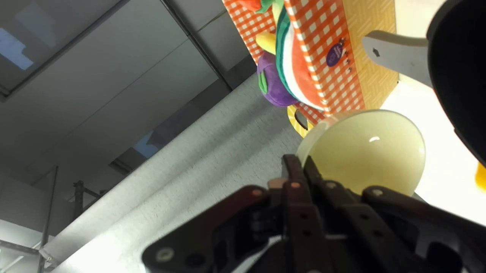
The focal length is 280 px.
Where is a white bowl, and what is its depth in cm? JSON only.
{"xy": [371, 151], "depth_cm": 17.9}
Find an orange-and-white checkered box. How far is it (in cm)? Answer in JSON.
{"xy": [341, 85], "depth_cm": 25.9}
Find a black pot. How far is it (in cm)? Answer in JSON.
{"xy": [465, 71], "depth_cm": 13.9}
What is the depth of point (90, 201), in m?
2.67
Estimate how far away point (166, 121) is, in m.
2.85
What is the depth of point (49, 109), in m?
2.32
